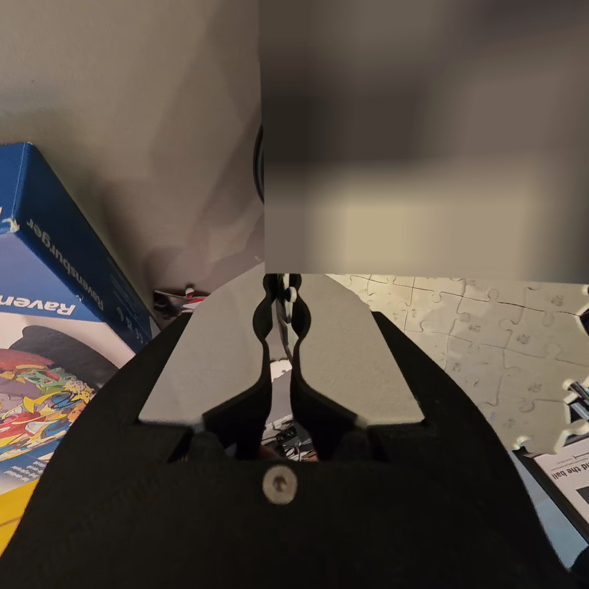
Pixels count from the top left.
closer: the spot at x=115, y=337 or the spot at x=196, y=392: The spot at x=196, y=392
closer: the blue puzzle box seen at x=16, y=278 or the spot at x=505, y=494: The spot at x=505, y=494
closer: the spot at x=425, y=318 or the spot at x=83, y=18: The spot at x=83, y=18
est. distance the blue puzzle box seen at x=16, y=278 to the spot at x=361, y=386: 10.2 cm
Euclidean the spot at x=425, y=318–the spot at x=196, y=392: 15.4 cm
